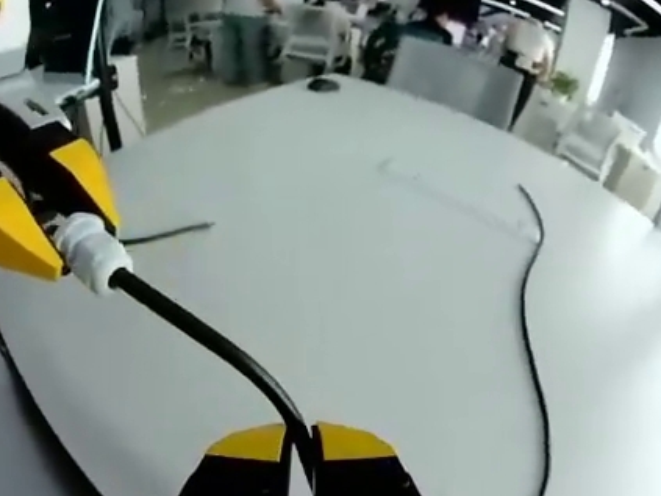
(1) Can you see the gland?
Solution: Yes.
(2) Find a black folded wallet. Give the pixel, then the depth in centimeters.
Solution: I can't answer that: there isn't a black folded wallet in the photo.
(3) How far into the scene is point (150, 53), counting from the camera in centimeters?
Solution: 365.7 centimetres.
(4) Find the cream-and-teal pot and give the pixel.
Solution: No cream-and-teal pot in view, so I can't say.
